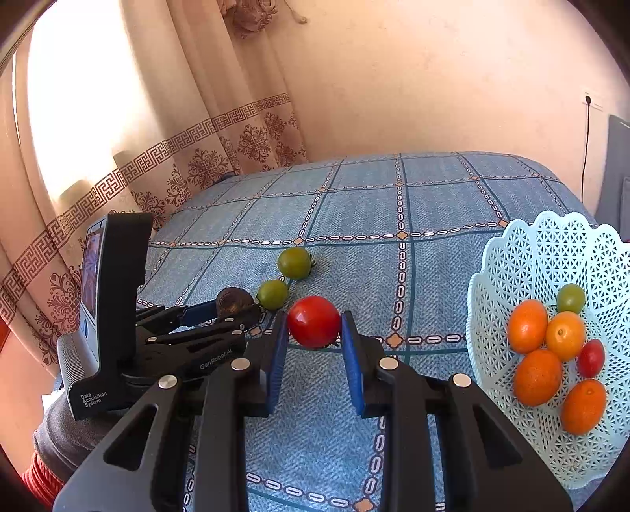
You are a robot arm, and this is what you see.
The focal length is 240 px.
<question>Could you figure out which of the point at (373,449) and the point at (317,230) is farther away?</question>
<answer>The point at (317,230).</answer>
<question>Could you figure out which of the red tomato at (314,321) and the point at (119,192) is farther away?</question>
<answer>The point at (119,192).</answer>
<question>Could you figure out which of the point at (426,329) and the point at (413,164) is farther away?</question>
<answer>The point at (413,164).</answer>
<question>Could you figure out which of the point at (335,445) and the point at (366,179) is farther away?</question>
<answer>The point at (366,179).</answer>
